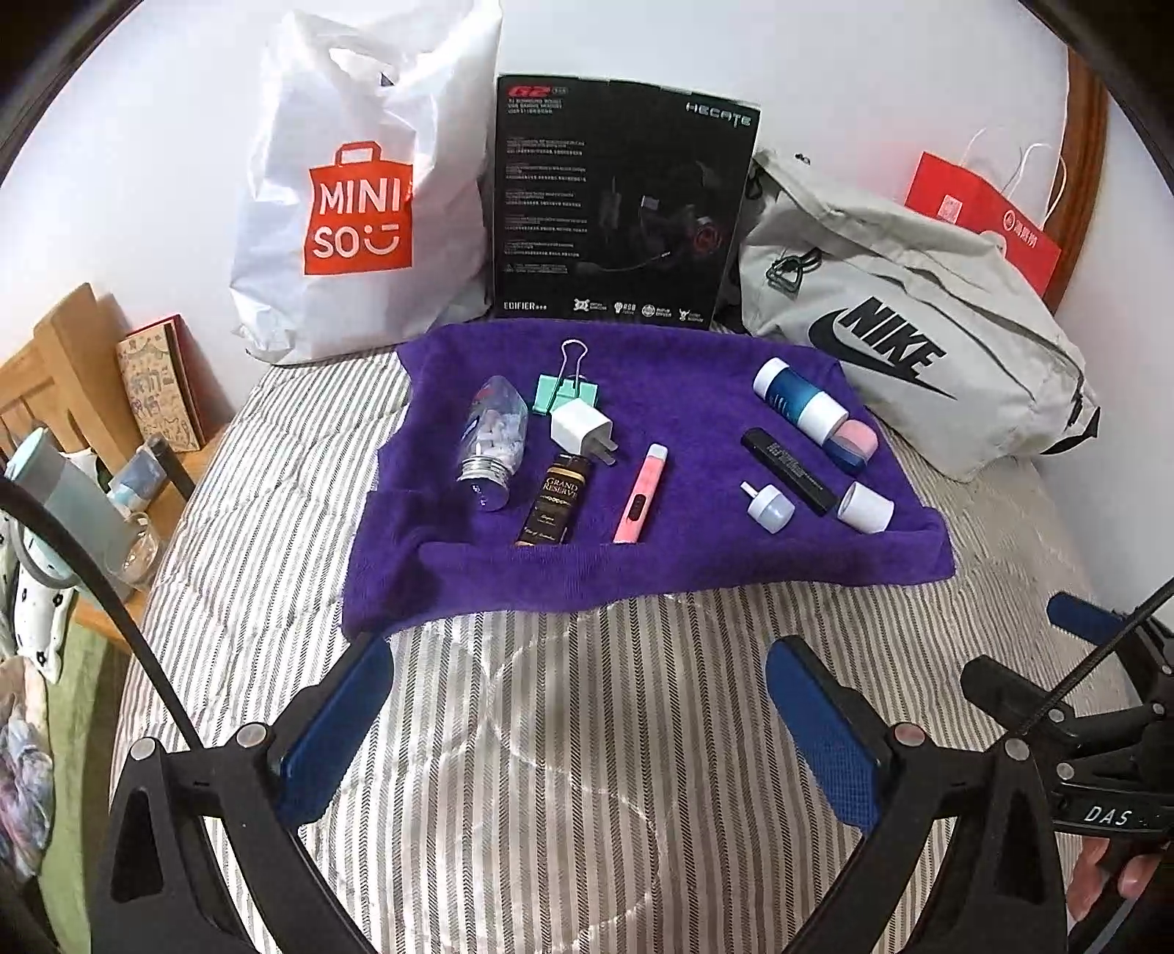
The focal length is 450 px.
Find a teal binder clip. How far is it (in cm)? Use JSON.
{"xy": [566, 389], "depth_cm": 30.1}
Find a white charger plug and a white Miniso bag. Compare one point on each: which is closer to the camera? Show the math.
White charger plug: at (581, 429), depth ≈ 26.4 cm
White Miniso bag: at (352, 198), depth ≈ 22.8 cm
Comparison: 22.8 < 26.4
Answer: white Miniso bag
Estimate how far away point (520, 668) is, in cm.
20.6
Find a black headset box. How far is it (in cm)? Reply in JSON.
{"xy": [620, 205], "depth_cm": 31.1}
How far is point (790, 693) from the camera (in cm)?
9.3
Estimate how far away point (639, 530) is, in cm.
23.9
